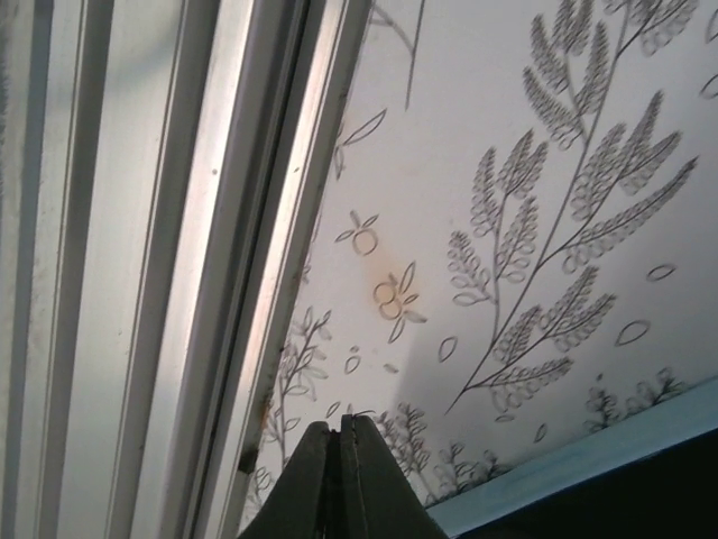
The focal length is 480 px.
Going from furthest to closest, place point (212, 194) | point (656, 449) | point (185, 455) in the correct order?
point (185, 455) → point (212, 194) → point (656, 449)

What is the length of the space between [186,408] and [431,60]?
0.368 feet

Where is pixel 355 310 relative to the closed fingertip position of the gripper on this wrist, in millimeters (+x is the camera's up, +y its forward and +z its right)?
(25, 21, 2)

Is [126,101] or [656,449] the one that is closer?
[656,449]

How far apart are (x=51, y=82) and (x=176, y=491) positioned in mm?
124

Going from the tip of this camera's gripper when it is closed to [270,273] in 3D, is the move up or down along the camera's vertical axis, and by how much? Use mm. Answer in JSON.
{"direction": "up", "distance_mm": 34}

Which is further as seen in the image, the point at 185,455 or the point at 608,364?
the point at 185,455

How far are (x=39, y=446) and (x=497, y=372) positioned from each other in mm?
151

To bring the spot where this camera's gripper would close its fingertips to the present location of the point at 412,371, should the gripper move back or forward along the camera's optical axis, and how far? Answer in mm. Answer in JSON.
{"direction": "forward", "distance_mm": 20}

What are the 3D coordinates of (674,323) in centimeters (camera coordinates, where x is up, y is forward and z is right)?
(-1.1, 9.7, 6.2)

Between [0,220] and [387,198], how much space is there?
0.395 ft

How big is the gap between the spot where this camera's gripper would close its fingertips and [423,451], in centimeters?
3.1

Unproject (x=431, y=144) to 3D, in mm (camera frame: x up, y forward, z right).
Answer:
(27, 104, 15)

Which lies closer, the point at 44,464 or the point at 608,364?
the point at 608,364

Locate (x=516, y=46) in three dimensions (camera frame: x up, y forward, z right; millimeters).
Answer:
(43, 96, 31)

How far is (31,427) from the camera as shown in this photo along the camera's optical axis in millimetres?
154

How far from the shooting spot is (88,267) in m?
0.135

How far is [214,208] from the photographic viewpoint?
0.120 metres

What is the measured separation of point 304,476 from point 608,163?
79 mm

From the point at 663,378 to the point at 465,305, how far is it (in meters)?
0.041

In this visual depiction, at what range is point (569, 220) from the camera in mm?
99

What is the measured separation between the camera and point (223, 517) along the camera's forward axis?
0.137 m

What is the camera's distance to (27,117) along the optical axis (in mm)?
130

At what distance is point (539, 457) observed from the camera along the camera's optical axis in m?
0.110

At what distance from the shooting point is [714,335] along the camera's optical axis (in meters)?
0.095

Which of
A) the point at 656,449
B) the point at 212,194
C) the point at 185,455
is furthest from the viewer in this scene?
the point at 185,455

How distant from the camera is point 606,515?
0.309ft
